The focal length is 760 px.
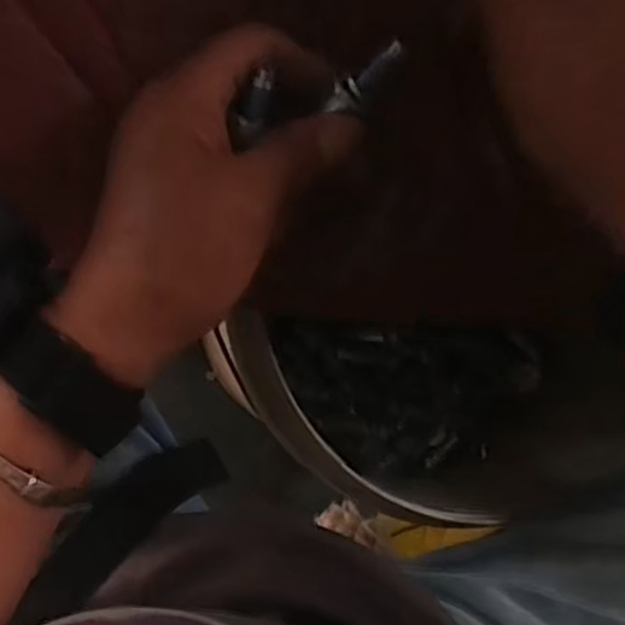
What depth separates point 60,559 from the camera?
12.86 inches

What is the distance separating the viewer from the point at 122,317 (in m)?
0.236

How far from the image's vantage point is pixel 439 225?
1.149 ft

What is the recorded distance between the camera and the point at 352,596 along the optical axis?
322 mm

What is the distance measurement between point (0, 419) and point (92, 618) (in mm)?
72

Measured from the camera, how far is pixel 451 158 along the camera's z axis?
1.036 feet

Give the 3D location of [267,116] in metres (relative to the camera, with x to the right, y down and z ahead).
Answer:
(-0.017, -0.064, 0.267)

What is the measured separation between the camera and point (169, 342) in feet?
0.791

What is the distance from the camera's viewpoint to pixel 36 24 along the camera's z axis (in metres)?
0.264

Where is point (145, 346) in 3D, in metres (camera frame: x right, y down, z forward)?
(-0.054, 0.011, 0.237)

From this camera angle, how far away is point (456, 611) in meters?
0.404

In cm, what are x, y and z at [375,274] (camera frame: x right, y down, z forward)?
(2.9, -1.6, 37.9)

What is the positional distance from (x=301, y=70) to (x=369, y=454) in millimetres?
331

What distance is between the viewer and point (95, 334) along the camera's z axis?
0.236 m

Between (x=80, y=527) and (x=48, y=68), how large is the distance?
200mm
